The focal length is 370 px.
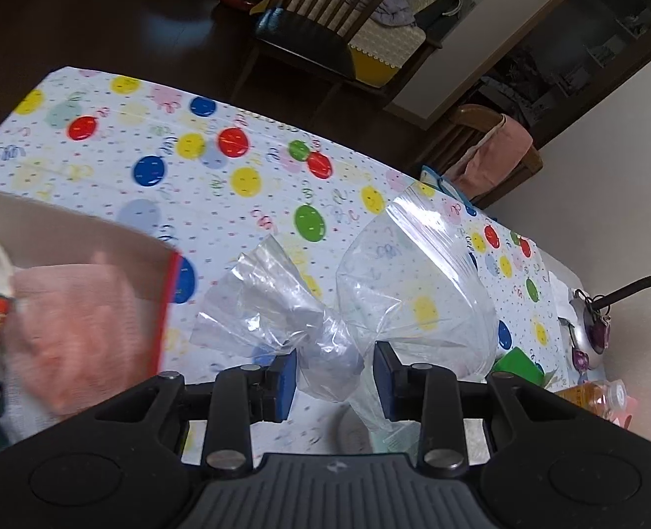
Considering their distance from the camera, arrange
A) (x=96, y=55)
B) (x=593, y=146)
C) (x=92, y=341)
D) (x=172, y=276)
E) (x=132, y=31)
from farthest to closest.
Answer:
(x=132, y=31)
(x=96, y=55)
(x=593, y=146)
(x=172, y=276)
(x=92, y=341)

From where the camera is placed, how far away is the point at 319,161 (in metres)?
0.505

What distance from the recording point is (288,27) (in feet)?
4.148

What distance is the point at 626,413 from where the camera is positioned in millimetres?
640

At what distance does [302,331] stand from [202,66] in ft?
5.739

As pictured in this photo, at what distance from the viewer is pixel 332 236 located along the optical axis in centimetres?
45.8

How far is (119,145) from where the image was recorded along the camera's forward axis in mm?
360

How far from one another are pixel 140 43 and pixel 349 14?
3.259 ft

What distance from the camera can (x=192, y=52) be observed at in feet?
4.973

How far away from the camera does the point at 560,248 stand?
0.975m

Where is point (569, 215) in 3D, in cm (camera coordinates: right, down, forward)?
(75.0, -14.9, 96.0)

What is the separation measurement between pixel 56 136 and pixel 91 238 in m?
0.209

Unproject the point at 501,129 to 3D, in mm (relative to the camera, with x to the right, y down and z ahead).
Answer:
(525, -407, 975)

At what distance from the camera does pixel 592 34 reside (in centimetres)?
213.7

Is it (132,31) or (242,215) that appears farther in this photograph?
(132,31)

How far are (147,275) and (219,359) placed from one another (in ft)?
0.372

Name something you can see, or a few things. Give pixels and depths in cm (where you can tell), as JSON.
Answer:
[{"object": "clear zip bag", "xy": [364, 298]}, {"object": "balloon-pattern tablecloth", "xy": [191, 169], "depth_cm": 39.6}]

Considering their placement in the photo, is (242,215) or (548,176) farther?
(548,176)
